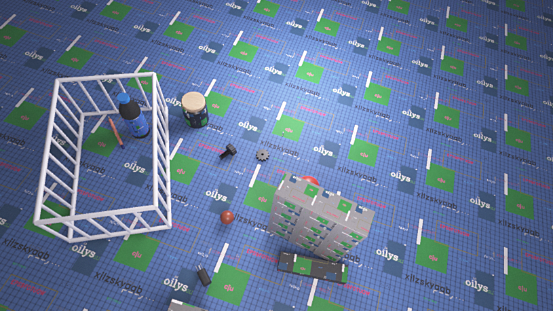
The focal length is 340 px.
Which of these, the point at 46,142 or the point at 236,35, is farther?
the point at 236,35

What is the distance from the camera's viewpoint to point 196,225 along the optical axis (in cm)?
96.8

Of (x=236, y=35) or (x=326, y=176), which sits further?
(x=236, y=35)

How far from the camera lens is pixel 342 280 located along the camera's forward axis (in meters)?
0.89

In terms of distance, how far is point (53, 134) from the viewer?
3.512 ft

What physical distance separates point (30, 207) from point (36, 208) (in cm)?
22.8

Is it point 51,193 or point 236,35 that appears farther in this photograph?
point 236,35

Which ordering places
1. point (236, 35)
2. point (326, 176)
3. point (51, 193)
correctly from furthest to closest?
point (236, 35)
point (326, 176)
point (51, 193)

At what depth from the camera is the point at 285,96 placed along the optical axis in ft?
3.98

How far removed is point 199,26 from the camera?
1.34 meters

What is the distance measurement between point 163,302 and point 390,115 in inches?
37.16

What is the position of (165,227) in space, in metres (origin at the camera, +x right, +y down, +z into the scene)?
(-0.310, 0.201, 0.947)

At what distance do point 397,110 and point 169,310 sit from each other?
975mm

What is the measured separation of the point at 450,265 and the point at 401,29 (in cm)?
98.0

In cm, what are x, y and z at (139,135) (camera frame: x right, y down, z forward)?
(-43.0, -6.3, 106.9)

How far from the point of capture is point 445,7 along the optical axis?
1.53 meters

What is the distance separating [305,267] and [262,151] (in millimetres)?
387

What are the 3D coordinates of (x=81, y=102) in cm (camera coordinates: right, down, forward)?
(-64.7, -17.4, 113.4)

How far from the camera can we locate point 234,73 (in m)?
1.25

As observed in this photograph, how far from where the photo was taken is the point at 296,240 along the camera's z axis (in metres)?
0.93

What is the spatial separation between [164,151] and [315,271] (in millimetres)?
567

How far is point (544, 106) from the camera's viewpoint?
1.29m

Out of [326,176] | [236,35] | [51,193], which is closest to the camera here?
[51,193]
